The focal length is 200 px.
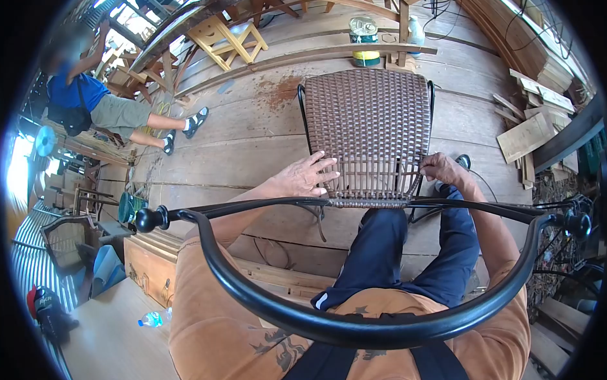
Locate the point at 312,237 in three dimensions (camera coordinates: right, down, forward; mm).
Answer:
(45, 228, 939)

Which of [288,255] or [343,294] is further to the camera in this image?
[288,255]

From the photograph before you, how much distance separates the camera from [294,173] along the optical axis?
0.471 meters

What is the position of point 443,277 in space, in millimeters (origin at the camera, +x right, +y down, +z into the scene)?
(395, 247, 419)

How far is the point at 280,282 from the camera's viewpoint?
75.0cm

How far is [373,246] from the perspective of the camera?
42.8 centimetres

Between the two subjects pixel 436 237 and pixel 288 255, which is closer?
pixel 436 237

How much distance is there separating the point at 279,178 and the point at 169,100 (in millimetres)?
2140

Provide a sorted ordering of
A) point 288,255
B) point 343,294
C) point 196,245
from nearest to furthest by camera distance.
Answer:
1. point 196,245
2. point 343,294
3. point 288,255

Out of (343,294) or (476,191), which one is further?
(343,294)

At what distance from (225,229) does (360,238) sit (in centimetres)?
33.1

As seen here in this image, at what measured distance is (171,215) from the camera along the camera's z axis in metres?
0.185

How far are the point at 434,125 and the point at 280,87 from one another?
0.960 meters

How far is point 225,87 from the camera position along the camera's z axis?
53.43 inches

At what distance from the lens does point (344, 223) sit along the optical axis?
0.901 meters

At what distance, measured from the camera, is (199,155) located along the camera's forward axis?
1293 millimetres

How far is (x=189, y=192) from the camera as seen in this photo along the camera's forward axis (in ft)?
4.138

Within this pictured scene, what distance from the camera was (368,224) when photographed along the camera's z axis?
472 mm

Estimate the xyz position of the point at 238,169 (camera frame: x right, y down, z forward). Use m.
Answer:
(-0.390, -0.125, 1.148)

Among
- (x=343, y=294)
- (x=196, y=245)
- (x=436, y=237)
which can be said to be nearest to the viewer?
(x=196, y=245)

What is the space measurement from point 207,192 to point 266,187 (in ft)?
3.094

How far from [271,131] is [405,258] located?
3.287 feet

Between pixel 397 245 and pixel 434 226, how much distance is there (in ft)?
1.714
